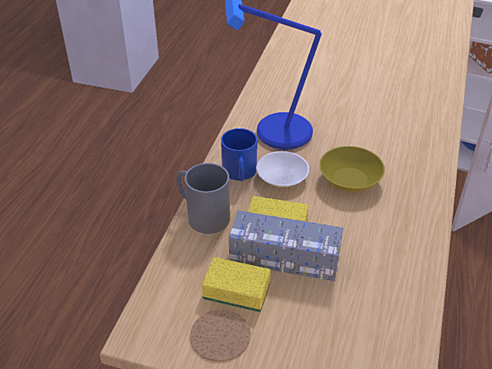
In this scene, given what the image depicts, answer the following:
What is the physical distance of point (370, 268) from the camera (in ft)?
3.909

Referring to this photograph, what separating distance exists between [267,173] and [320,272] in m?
0.294

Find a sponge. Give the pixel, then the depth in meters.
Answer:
(236, 284), 1.117 meters

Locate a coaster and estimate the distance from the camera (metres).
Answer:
[220,335], 1.080 metres

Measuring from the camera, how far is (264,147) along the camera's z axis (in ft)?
4.759

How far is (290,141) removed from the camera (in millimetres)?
1436

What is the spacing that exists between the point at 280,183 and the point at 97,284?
1189 mm

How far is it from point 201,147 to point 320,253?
180.9 centimetres

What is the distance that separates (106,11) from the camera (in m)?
2.930

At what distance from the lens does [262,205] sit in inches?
49.49

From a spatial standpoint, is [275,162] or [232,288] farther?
[275,162]

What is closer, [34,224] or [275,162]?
[275,162]

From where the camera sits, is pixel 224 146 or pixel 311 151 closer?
pixel 224 146

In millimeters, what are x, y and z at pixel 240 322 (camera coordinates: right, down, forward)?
(-10, 231, 1099)

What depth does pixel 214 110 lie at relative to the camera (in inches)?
121.84

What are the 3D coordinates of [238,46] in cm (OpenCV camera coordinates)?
(-3.9, -74.1, 352.6)

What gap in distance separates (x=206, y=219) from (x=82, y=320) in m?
1.155

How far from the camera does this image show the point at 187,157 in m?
2.840

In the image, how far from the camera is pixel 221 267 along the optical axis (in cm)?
114.5
